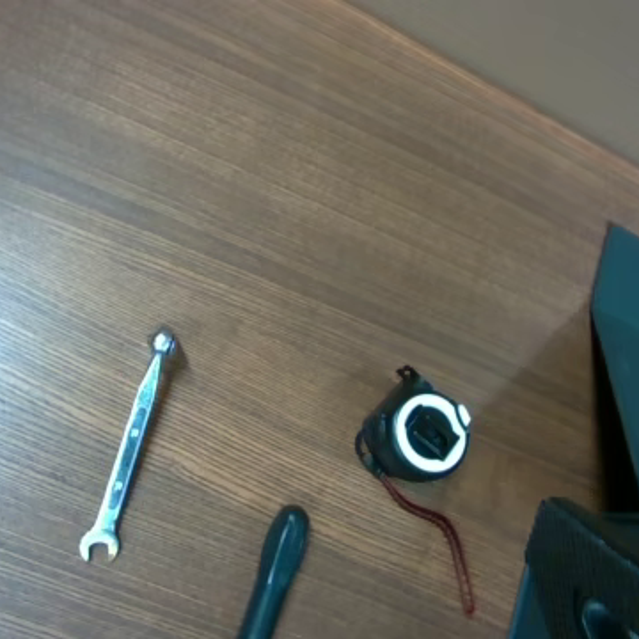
What is the distance that the fingertips are from the wrench at pixel (x=164, y=343)?
Answer:
About 25.0cm from the wrench at pixel (x=164, y=343).
